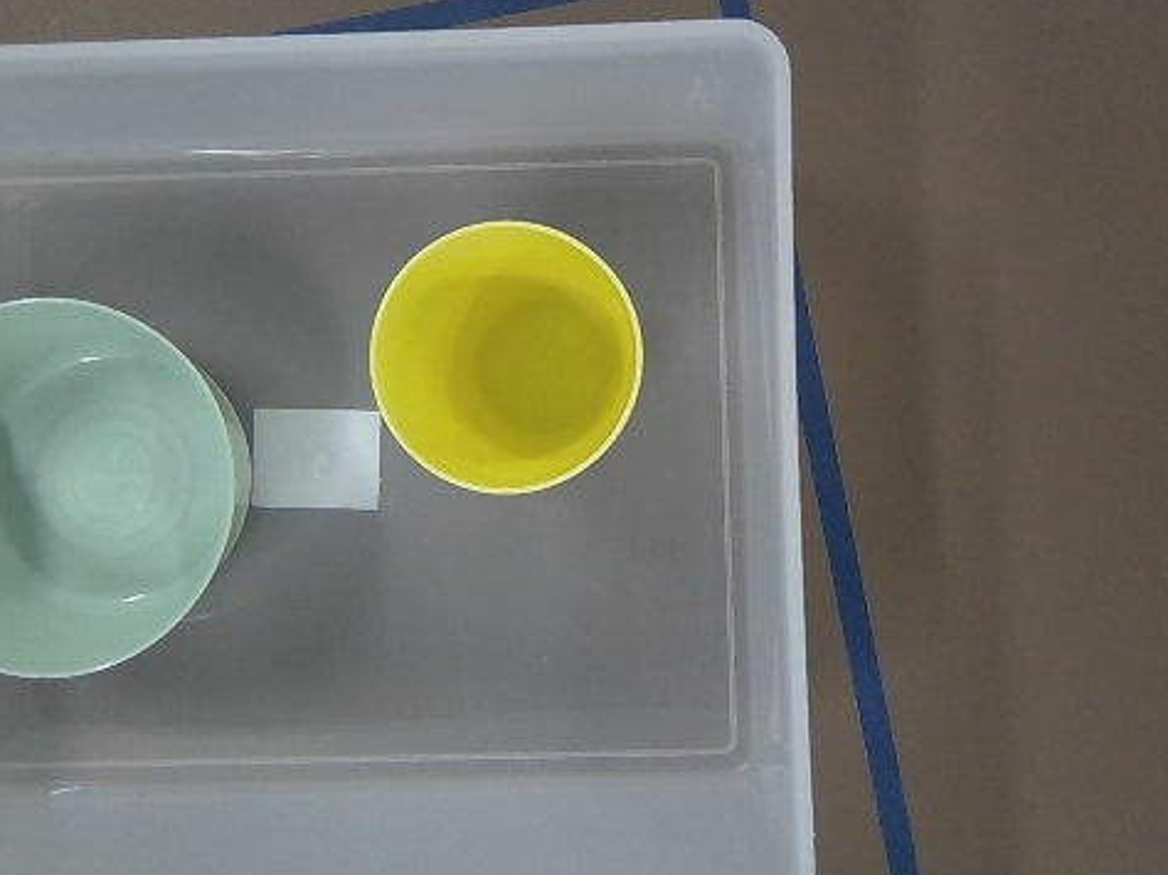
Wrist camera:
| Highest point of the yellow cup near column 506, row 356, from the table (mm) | 73 |
